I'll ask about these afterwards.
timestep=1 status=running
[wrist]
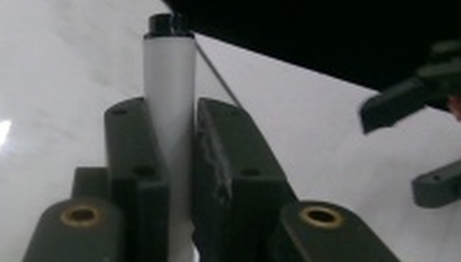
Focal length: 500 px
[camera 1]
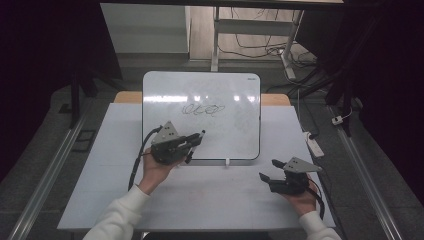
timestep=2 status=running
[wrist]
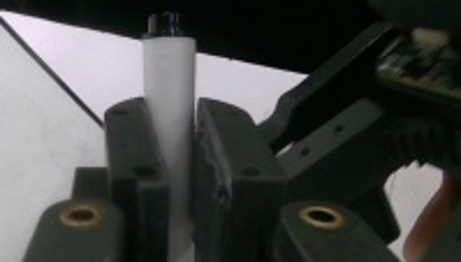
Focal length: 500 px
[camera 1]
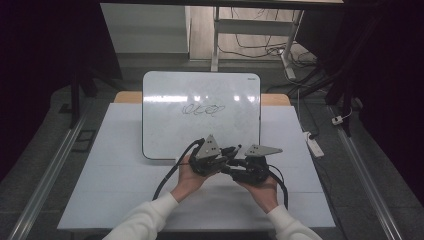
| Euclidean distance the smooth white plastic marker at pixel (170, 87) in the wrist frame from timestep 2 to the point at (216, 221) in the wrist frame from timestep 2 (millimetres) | 31 |
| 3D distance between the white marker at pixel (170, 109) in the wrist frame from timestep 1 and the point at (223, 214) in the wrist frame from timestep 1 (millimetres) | 29 |
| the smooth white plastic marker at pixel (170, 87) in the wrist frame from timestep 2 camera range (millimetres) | 105 |
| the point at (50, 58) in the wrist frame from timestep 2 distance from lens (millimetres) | 433 |
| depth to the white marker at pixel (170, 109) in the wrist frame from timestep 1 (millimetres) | 106 |
